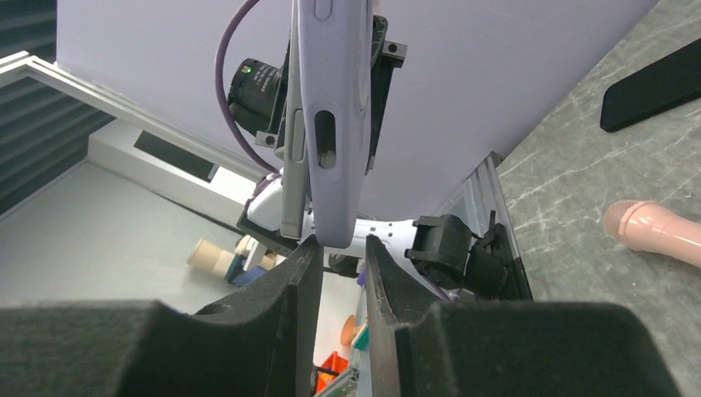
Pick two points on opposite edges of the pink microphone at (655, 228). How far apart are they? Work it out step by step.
Real size ≈ 4.3 cm
Endpoints: (649, 251), (662, 206)
Apparent size = √((662 − 649)² + (251 − 206)²) = 47 px
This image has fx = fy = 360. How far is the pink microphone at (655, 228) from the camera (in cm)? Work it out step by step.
Distance = focal length × real size / apparent size = 360 × 4.3 / 47 = 32.9 cm
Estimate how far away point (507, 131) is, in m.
0.694
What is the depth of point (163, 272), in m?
2.841
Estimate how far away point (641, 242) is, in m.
0.329
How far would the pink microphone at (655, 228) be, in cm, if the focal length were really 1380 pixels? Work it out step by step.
Distance = focal length × real size / apparent size = 1380 × 4.3 / 47 = 126.3 cm
